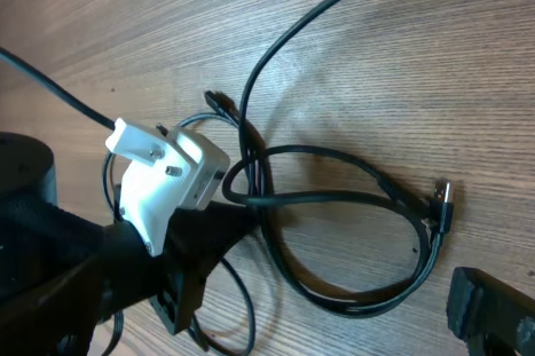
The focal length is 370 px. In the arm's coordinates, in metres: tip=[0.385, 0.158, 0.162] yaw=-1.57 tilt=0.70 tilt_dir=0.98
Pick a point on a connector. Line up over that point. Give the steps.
Connector: pixel (442, 199)
Spot straight below the gripper: (436, 191)
Error right in the picture ≈ 0.005 m
Error up in the picture ≈ -0.005 m
Picture right, in the arm's axes = (cos(yaw), sin(yaw)) = (cos(-1.57), sin(-1.57)) = (0.001, -1.000)
Picture up, in the arm's axes = (-sin(yaw), cos(yaw)) = (1.000, 0.001)
Move = error right × picture right + error up × picture up = 0.005 × (0.001, -1.000) + (-0.005) × (1.000, 0.001) = (-0.005, -0.005) m
Goal = tip + move = (0.385, 0.158) + (-0.005, -0.005) = (0.380, 0.153) m
Length of the move = √((-0.005)² + (-0.005)²) = 0.007 m
Lined up already (within 0.02 m)? 0.007 < 0.02, so yes
